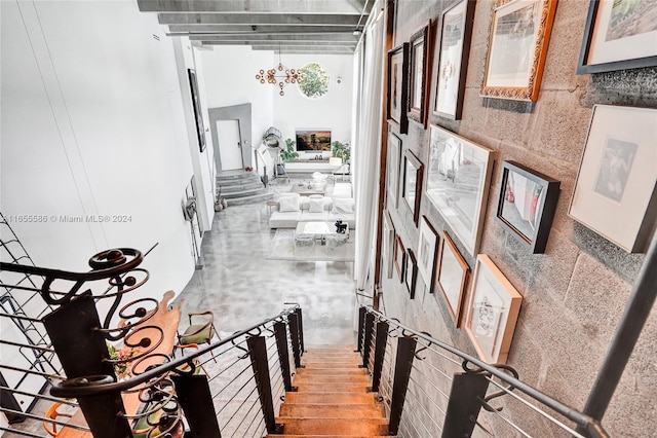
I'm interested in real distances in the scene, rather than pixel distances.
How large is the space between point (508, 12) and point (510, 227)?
734 mm

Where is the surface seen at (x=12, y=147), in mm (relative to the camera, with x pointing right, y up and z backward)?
(-2545, 575, -2654)

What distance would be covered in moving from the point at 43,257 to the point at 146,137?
2567 mm

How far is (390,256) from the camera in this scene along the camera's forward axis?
145 inches

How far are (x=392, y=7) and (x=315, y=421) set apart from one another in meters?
3.70

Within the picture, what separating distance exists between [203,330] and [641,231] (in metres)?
4.38

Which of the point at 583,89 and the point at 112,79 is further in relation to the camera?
the point at 112,79

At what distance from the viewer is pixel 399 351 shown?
1812 millimetres

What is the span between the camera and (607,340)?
29.7 inches

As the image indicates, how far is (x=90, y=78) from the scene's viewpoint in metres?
3.68

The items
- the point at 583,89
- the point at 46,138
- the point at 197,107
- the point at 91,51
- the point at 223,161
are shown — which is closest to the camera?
the point at 583,89

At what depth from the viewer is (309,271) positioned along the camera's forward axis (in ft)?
23.2

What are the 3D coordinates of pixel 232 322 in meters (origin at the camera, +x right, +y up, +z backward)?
(-1.62, -1.74, -5.55)

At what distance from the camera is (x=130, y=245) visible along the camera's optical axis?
4.39 meters

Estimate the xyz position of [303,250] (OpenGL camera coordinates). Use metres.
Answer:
(-0.60, -0.75, -7.86)

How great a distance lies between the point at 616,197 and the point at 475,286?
80 centimetres

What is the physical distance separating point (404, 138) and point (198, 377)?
2.41m

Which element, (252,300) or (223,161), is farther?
(223,161)

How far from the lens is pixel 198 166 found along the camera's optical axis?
8.25 metres

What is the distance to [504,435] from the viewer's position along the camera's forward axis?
48.3 inches

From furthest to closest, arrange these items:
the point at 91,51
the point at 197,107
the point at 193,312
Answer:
the point at 197,107
the point at 193,312
the point at 91,51

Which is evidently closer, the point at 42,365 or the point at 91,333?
the point at 91,333

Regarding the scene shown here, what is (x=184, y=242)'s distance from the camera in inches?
256
